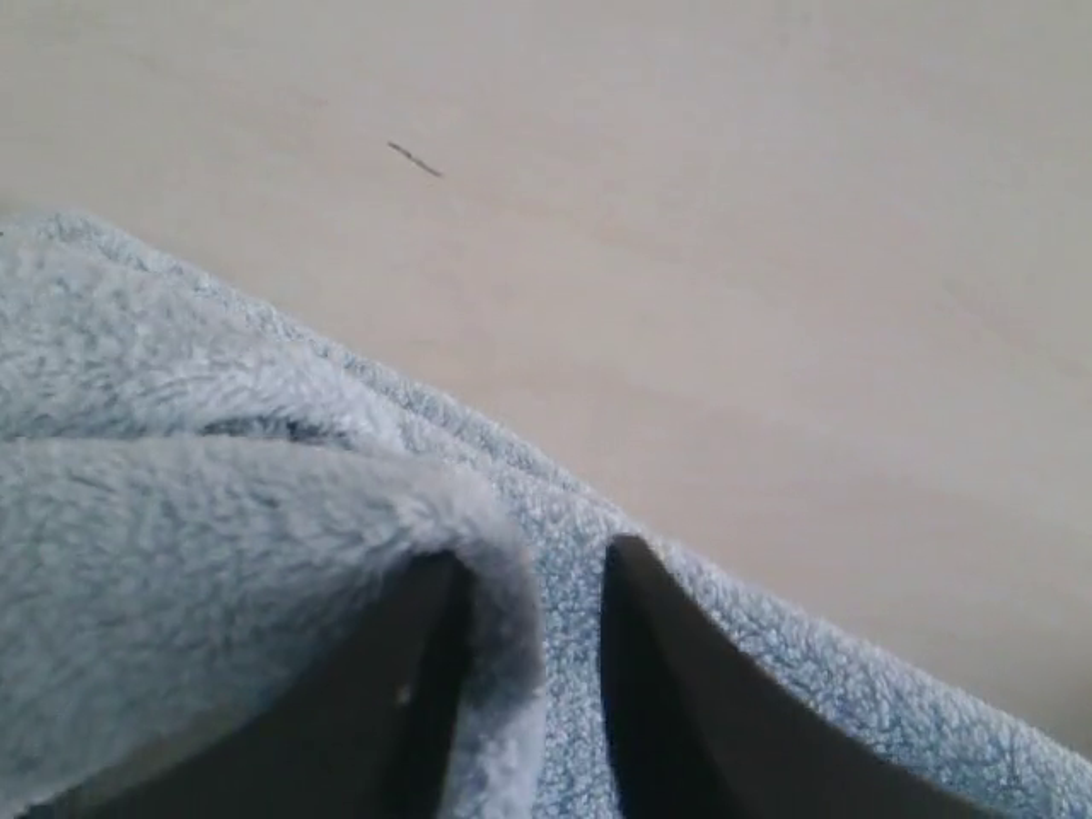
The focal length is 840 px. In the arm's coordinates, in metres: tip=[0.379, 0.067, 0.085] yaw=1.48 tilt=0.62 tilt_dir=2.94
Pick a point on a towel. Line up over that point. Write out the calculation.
Towel: at (222, 478)
Going straight down, the gripper lands at: (506, 599)
Error right in the image: about -0.045 m
Error up in the image: about 0.016 m
Image right, in the arm's axes = (cos(yaw), sin(yaw)) = (cos(1.48), sin(1.48)) = (0.091, 0.996)
Image up, in the arm's axes = (-sin(yaw), cos(yaw)) = (-0.996, 0.091)
Move = error right * image right + error up * image up = -0.045 * (0.091, 0.996) + 0.016 * (-0.996, 0.091) = (-0.020, -0.043) m
New position = tip + move = (0.379, 0.067) + (-0.020, -0.043) = (0.359, 0.024) m
Length of the move = sqrt((-0.020)^2 + (-0.043)^2) = 0.047 m
Lined up before moving (within 0.02 m)? 0.047 >= 0.02, so no
